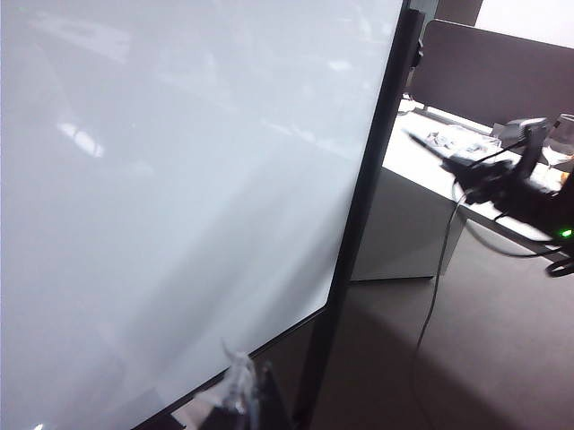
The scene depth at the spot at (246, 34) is 0.3 metres.
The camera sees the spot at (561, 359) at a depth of 1.7 metres.
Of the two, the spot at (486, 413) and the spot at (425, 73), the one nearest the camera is the spot at (486, 413).
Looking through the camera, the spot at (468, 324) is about 1.8 metres away.
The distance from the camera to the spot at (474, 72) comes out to 1.5 metres.
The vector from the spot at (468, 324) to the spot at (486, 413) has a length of 0.4 metres.
